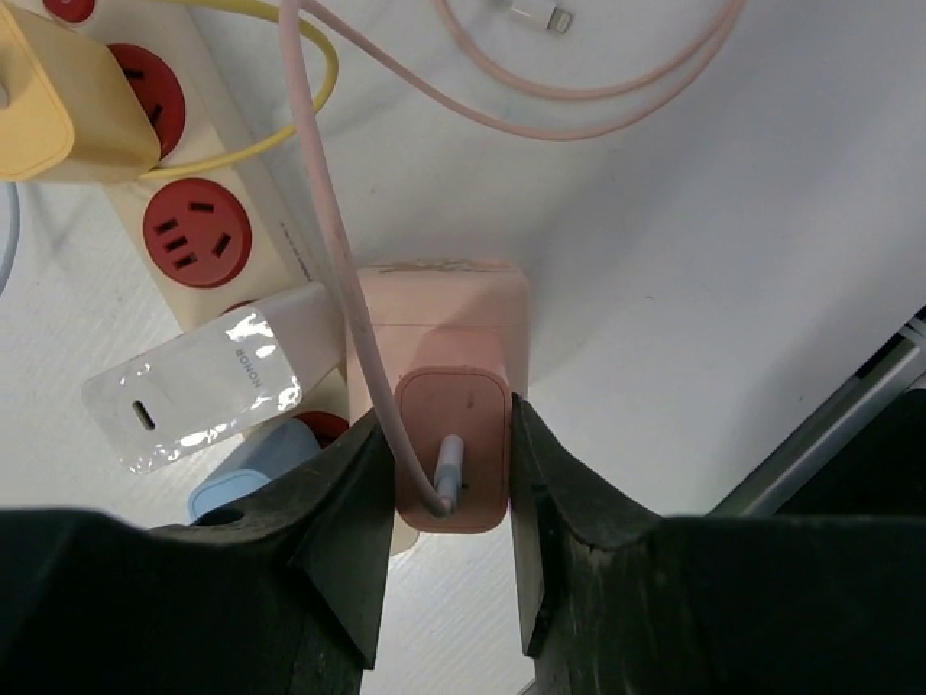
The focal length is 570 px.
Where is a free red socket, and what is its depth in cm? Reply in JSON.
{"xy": [194, 225], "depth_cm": 18.8}
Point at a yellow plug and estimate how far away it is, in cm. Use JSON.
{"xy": [75, 126], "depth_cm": 14.3}
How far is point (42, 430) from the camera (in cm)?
24.0
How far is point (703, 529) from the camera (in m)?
0.035
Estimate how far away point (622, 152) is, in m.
0.212
